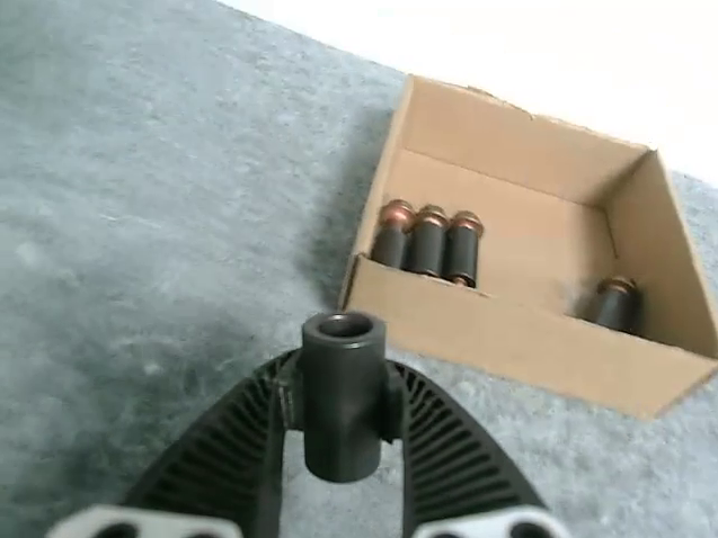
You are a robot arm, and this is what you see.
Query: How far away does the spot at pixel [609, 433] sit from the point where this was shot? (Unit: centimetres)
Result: 21.9 centimeters
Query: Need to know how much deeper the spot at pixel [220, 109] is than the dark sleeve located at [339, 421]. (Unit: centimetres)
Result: 20.8 centimeters
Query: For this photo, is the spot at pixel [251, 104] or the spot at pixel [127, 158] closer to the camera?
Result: the spot at pixel [127, 158]
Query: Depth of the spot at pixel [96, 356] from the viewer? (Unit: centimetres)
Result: 19.8 centimeters
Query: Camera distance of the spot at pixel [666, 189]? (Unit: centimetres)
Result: 26.6 centimeters
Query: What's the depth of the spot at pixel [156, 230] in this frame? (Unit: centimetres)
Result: 24.5 centimeters
